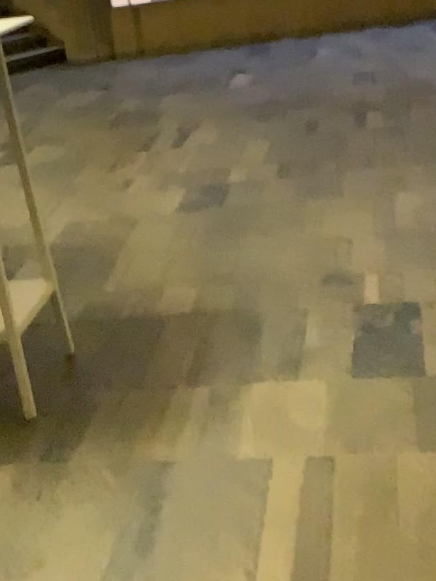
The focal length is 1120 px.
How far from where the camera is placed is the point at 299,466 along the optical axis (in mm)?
3011

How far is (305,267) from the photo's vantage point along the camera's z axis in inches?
175

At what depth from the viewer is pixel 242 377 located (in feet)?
11.7

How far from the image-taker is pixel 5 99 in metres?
3.67

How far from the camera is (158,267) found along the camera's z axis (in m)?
4.64

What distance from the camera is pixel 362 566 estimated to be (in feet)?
8.46
